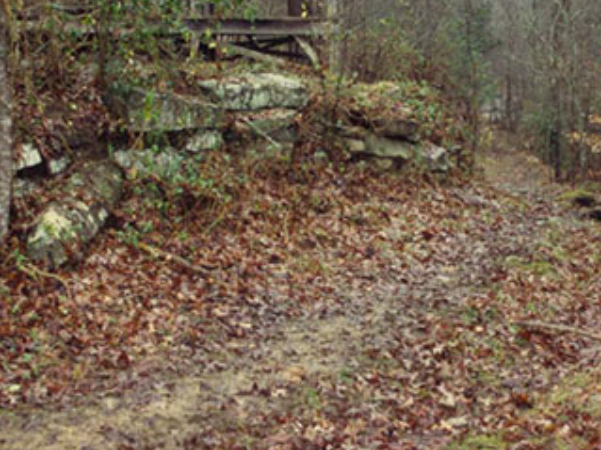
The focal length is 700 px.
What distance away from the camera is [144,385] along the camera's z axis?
234 inches

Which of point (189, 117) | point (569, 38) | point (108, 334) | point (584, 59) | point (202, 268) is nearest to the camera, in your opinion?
point (108, 334)

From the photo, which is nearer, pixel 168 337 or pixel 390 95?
pixel 168 337

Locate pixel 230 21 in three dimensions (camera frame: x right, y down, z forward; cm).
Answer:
(-123, -358, 1206)

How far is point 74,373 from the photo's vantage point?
590 centimetres

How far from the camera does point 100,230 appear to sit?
798 cm

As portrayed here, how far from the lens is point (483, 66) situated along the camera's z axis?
1127 inches

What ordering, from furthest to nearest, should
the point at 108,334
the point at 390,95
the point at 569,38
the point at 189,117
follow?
the point at 569,38 > the point at 390,95 > the point at 189,117 > the point at 108,334

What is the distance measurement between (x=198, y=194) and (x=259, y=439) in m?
4.29

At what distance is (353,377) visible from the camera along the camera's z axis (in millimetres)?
6458

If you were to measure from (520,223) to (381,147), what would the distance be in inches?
110

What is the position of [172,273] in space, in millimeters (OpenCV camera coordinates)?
(-1415, 528, 7832)

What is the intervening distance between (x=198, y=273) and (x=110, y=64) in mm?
3224

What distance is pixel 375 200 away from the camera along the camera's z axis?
11.6 meters

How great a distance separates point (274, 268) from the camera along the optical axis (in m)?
8.63

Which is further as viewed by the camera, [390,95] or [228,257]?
[390,95]

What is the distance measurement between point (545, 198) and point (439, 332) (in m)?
9.27

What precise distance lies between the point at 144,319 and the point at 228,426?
176cm

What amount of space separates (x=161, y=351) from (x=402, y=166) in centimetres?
749

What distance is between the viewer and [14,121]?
7.81 meters

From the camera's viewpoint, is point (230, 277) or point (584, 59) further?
point (584, 59)

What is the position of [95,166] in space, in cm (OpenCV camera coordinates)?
(-251, -72, 852)

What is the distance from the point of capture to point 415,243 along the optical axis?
409 inches
